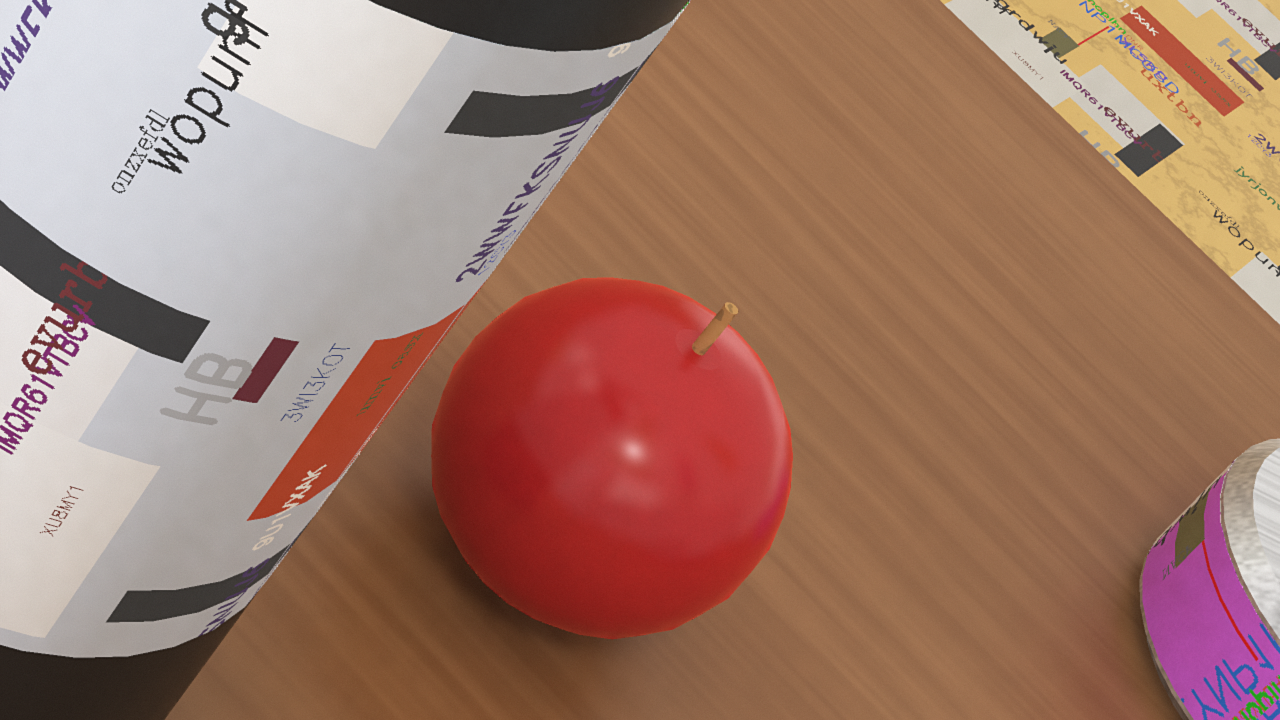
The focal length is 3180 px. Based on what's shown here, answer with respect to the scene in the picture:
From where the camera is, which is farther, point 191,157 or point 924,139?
point 924,139

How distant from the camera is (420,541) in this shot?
0.531m

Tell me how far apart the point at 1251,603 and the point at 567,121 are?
0.264 metres

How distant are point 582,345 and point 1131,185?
0.275m

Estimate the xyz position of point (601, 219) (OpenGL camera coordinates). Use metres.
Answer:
(-0.008, 0.027, -0.621)

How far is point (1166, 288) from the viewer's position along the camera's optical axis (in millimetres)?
722

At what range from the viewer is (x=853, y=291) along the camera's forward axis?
2.138 ft

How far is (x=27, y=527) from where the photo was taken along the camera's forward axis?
0.397m

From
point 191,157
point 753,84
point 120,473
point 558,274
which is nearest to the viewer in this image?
point 191,157

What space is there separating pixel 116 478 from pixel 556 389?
0.120 m

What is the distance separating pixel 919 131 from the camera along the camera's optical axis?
2.329 feet

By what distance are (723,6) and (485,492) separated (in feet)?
0.736

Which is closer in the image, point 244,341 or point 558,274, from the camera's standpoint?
point 244,341

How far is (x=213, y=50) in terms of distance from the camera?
35.0cm

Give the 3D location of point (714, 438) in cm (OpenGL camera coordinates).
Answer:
(1.2, -1.2, -50.3)

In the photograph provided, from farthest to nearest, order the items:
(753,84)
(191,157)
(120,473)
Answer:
(753,84) → (120,473) → (191,157)

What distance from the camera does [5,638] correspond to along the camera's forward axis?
1.349 ft

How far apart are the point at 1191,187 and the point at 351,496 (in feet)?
6.519

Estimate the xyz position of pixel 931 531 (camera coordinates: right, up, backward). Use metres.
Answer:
(0.056, -0.033, -0.610)

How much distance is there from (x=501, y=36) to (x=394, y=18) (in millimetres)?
13

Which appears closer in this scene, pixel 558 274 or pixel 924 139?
pixel 558 274

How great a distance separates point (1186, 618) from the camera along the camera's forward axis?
0.608 metres

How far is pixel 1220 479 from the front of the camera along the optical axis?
0.622 m
